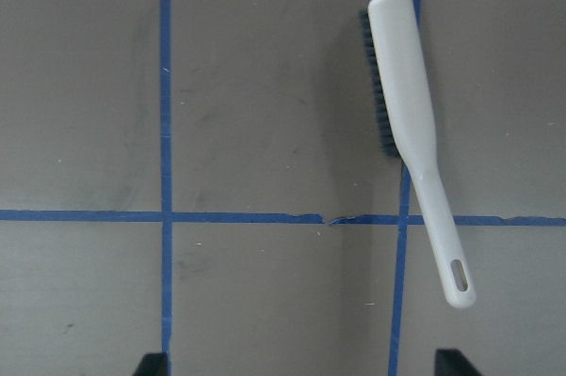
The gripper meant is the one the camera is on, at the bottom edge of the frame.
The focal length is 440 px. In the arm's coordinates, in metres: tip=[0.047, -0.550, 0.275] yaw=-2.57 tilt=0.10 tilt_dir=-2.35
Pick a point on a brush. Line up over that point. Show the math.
Brush: pixel (415, 117)
Going straight down, the gripper lands at: (252, 242)
Offset right in the picture ≈ 0.140 m
Offset up in the picture ≈ 0.114 m
Picture right, in the arm's axes = (cos(yaw), sin(yaw)) = (cos(-2.57), sin(-2.57)) = (-0.841, -0.541)
Picture up, in the arm's axes = (-sin(yaw), cos(yaw)) = (0.541, -0.841)
Move = offset right × picture right + offset up × picture up = 0.140 × (-0.841, -0.541) + 0.114 × (0.541, -0.841) = (-0.056, -0.172) m
Target = tip + move = (0.047, -0.550) + (-0.056, -0.172) = (-0.009, -0.722) m
Distance to move = √((-0.056)² + (-0.172)²) = 0.181 m
Already lined up (within 0.02 m)? 0.181 ≥ 0.02, so no
